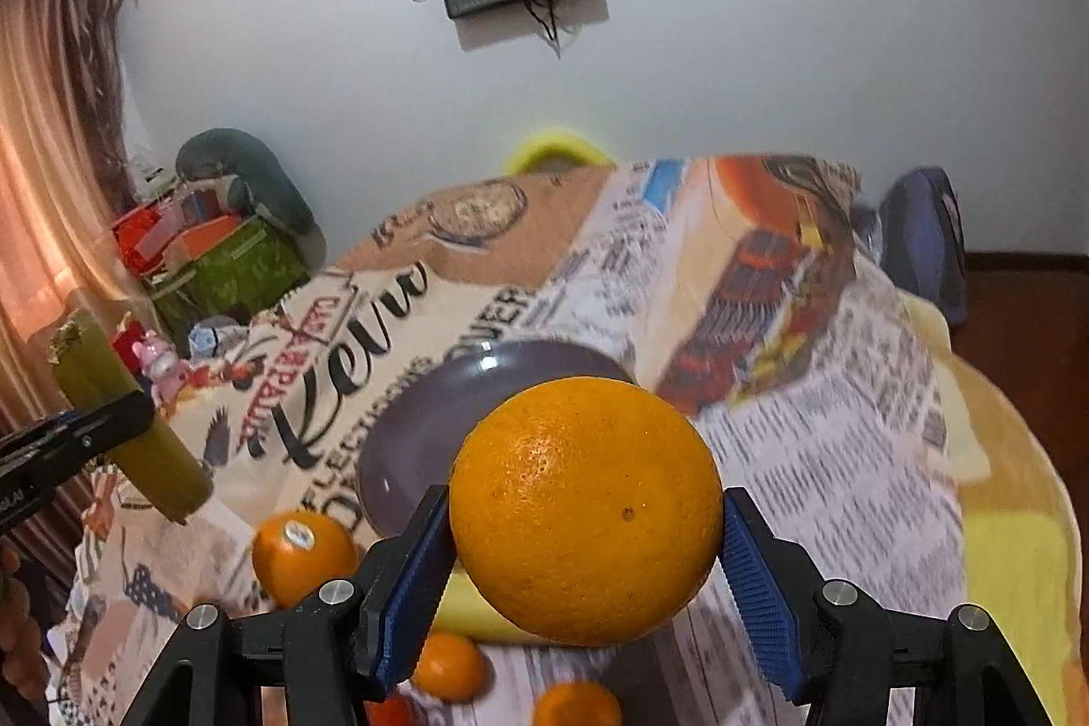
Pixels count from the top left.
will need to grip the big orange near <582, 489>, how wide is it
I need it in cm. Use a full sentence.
To fit around the big orange near <582, 489>, the fingers should spread 6 cm.
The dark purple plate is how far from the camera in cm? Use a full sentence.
In this image, the depth of the dark purple plate is roughly 32 cm.
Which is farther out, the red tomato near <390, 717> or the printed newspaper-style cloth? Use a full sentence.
Of the red tomato near <390, 717> and the printed newspaper-style cloth, the more remote from the camera is the printed newspaper-style cloth.
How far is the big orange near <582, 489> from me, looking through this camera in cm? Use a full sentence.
The distance between the lens and the big orange near <582, 489> is 9 cm.
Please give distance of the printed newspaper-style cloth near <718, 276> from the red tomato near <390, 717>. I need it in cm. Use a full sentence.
The red tomato near <390, 717> lies at a distance from the printed newspaper-style cloth near <718, 276> of about 40 cm.
